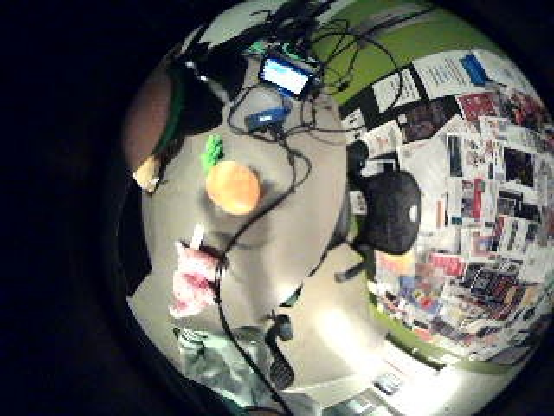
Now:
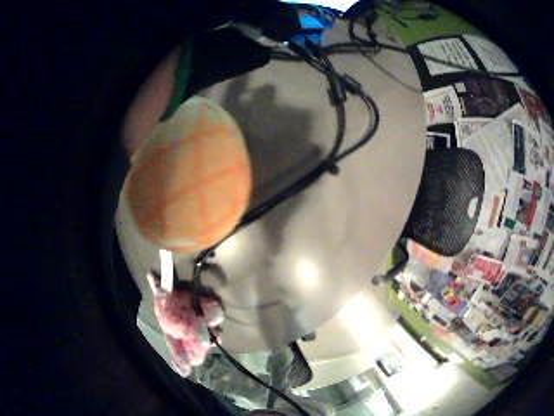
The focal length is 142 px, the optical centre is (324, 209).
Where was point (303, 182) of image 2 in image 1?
[275, 199]
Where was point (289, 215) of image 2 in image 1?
[269, 214]
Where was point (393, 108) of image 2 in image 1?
[322, 159]
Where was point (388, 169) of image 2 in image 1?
[318, 192]
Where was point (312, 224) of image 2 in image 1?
[280, 219]
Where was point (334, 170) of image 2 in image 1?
[288, 194]
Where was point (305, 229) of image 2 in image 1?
[276, 222]
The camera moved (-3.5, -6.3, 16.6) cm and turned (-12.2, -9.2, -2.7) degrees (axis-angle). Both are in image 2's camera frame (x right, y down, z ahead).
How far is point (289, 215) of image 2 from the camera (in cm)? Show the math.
Match in image 1: (269, 214)
Lens distortion: small
With the camera's turn undone = (269, 214) rotated by (12.2, 9.2, 2.7) degrees = (294, 182)
Disparity in y = 182 - 215 = -33 px
Pixels from centre = 182 - 209 = -27 px
Depth = (focal length × move down - pixels from centre × move ahead) / disparity = (142 × (-6.3) - (-27) × 16.6) / (-33) = (-894.6 - (-448.2)) / (-33) = -446.4 / (-33) = 13.5 cm
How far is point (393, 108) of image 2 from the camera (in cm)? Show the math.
Match in image 1: (322, 159)
Lens distortion: too large to triangulate
Depth ≈ 13.7 cm
